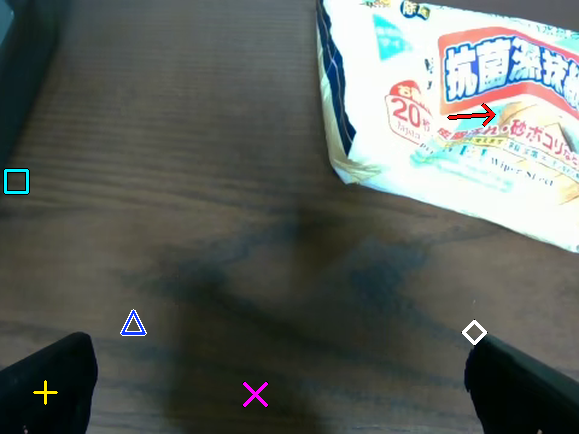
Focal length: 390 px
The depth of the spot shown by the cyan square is 0.208 meters.
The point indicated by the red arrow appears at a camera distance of 0.181 meters.
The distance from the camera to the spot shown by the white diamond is 0.181 meters.
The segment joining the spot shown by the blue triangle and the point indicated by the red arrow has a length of 0.192 meters.
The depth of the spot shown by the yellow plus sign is 0.080 meters.
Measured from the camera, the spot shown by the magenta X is 0.170 meters away.
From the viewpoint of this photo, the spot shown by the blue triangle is 0.181 meters away.
